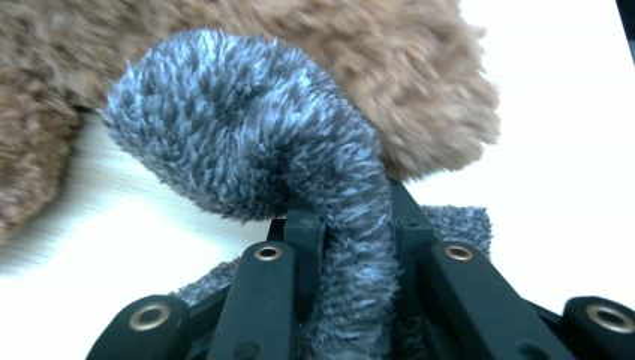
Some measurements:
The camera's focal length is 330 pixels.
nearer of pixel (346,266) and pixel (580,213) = Pixel (346,266).
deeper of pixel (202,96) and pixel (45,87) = Pixel (45,87).
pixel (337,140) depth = 0.075 meters.
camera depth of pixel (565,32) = 0.208 meters.
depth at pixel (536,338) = 0.048 meters.
